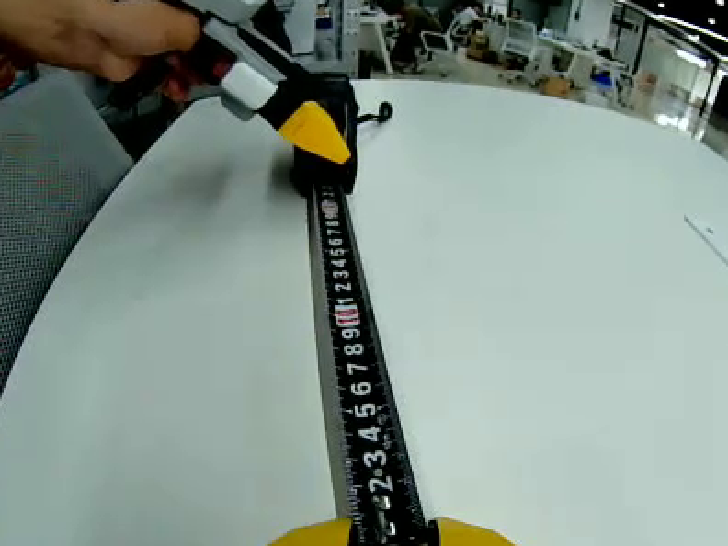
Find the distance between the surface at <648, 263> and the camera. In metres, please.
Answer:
0.240 metres.
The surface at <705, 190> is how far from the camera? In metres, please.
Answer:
0.386 metres.
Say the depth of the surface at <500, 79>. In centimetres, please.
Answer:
372.9 centimetres.
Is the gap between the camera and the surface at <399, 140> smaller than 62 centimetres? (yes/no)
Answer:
Yes.
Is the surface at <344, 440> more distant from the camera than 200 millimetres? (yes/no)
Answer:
No.
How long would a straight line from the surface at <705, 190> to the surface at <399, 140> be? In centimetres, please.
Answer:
43.8 centimetres.
